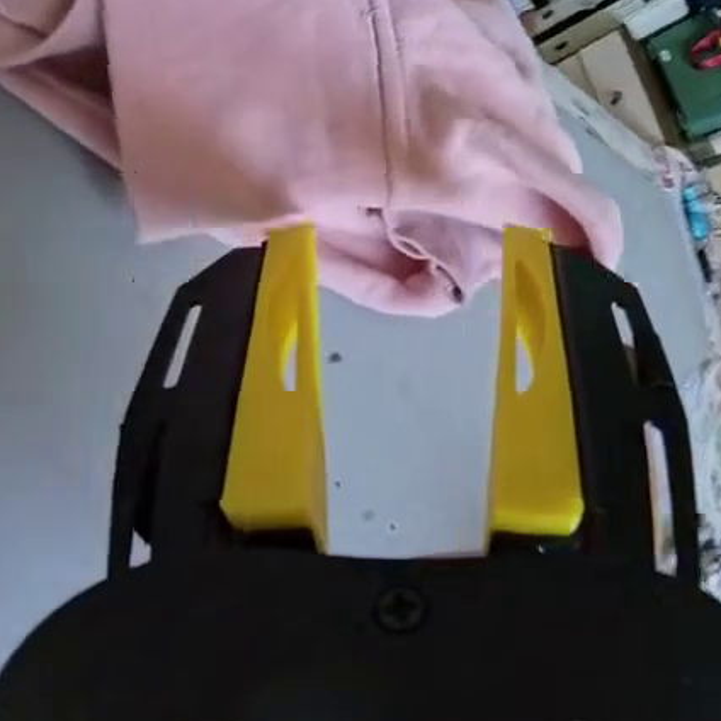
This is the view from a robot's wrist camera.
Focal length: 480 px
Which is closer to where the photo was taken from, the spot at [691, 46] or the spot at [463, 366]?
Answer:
the spot at [463, 366]
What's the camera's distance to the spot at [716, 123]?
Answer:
159 centimeters
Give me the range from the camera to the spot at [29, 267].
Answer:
20 centimeters
